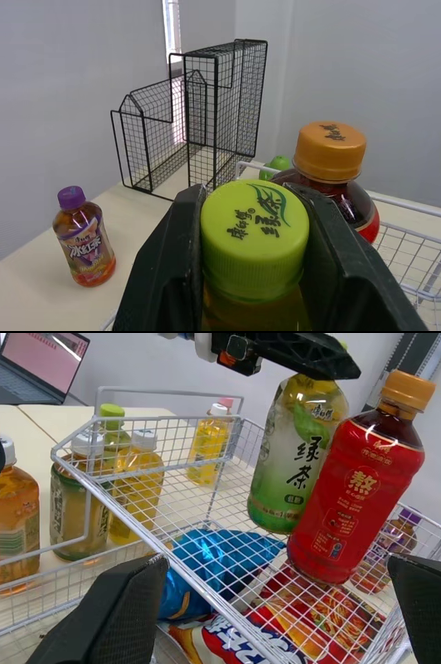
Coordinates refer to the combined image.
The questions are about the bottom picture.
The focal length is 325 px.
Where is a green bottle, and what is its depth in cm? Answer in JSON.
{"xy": [294, 456], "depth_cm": 23.9}
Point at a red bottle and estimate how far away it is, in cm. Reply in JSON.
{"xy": [352, 490], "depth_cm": 20.7}
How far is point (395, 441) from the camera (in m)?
0.192
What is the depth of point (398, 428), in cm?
19.5
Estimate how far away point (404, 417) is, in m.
0.197
